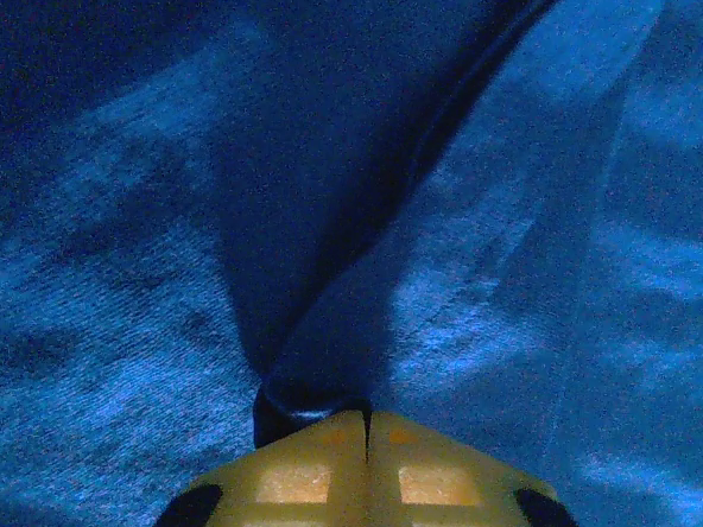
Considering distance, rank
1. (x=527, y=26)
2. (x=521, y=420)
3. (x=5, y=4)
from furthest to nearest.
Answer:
(x=521, y=420) > (x=527, y=26) > (x=5, y=4)

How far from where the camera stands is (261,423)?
9.7cm

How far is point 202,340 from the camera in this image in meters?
0.084

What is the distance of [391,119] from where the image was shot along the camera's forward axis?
0.256 ft

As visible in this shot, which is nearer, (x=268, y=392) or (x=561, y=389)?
(x=268, y=392)

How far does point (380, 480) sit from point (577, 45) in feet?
0.266

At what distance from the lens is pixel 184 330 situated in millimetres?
82

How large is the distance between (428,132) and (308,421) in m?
0.063

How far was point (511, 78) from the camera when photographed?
0.268 ft

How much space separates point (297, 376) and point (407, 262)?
0.106ft

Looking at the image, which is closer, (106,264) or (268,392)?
(106,264)

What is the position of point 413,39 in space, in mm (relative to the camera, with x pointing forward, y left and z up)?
(73, -10, 35)

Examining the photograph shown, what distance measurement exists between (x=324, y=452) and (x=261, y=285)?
0.100 ft

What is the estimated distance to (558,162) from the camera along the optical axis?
0.092 metres

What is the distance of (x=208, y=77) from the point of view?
0.065m

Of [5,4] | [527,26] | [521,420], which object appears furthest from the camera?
[521,420]

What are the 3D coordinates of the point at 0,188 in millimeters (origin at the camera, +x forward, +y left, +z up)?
(63, 48, 10)

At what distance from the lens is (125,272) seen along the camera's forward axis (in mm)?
74

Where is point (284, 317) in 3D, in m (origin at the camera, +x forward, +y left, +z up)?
(0.088, 0.013, -0.010)

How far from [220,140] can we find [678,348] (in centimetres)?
14.7

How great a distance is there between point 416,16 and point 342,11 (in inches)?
0.47

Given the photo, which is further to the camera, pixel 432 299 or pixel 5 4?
pixel 432 299

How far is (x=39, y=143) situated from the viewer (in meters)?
0.063
